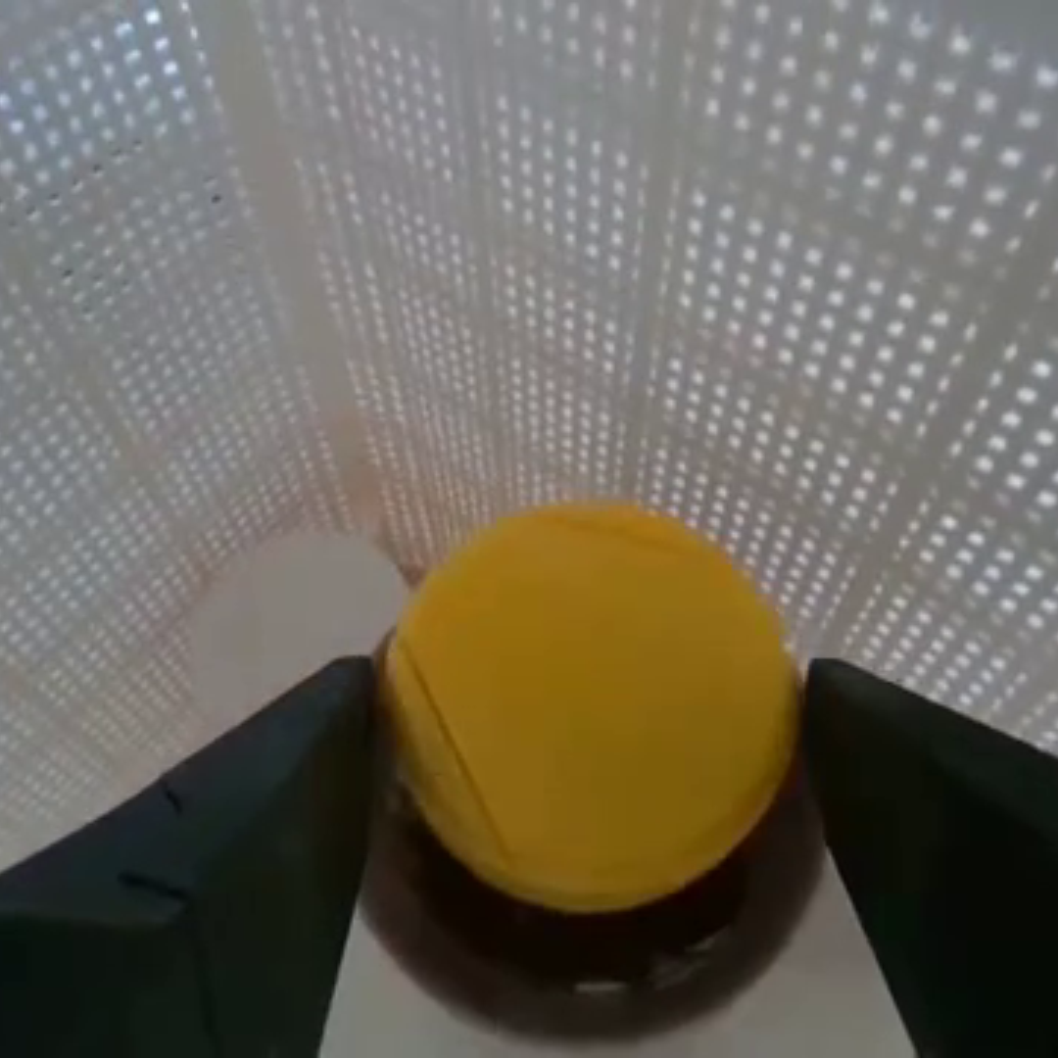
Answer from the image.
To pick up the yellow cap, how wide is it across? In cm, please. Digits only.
4.2
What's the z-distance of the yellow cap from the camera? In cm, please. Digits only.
10.0
